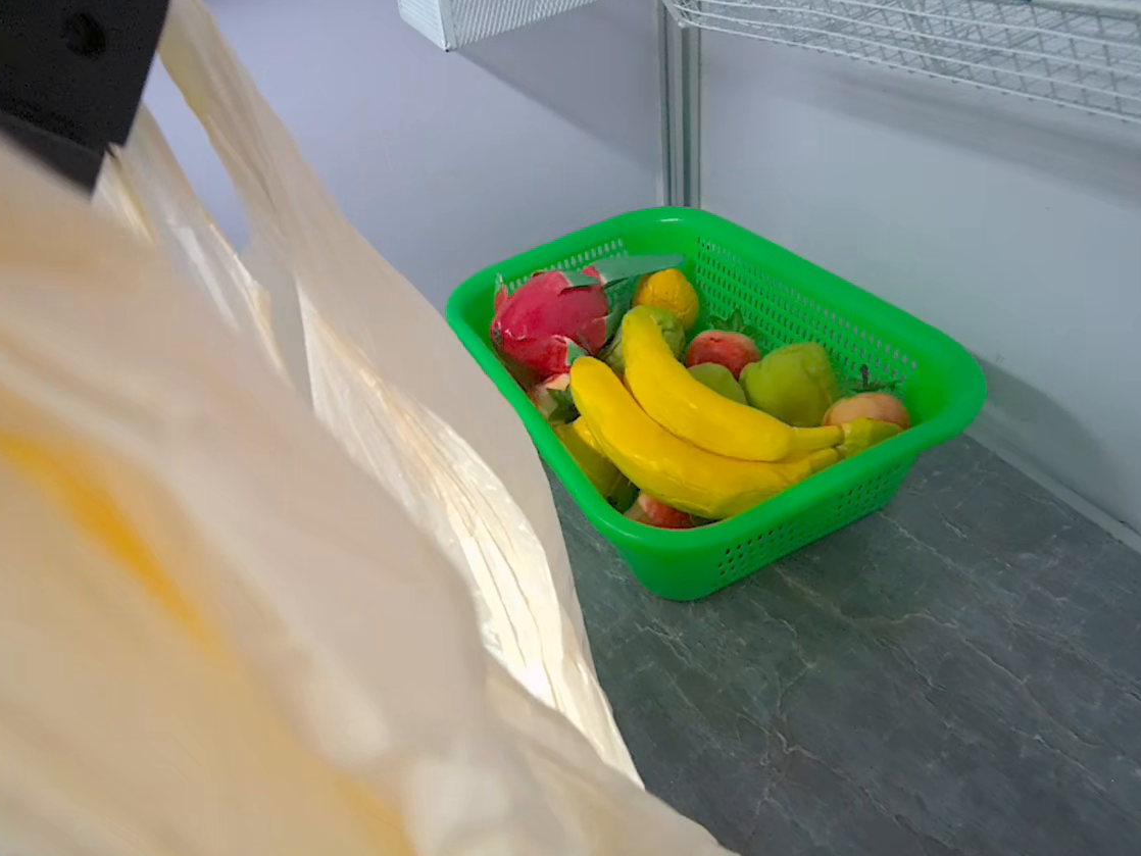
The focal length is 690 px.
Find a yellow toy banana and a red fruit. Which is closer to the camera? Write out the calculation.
Yellow toy banana: pixel (734, 432), depth ≈ 41.4 cm
Red fruit: pixel (550, 320), depth ≈ 58.4 cm
Compare the depths: 41.4 < 58.4
Answer: yellow toy banana
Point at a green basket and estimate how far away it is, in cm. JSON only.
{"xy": [795, 304], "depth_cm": 54.5}
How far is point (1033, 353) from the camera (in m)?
0.474
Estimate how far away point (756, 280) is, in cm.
57.9
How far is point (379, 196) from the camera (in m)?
0.708
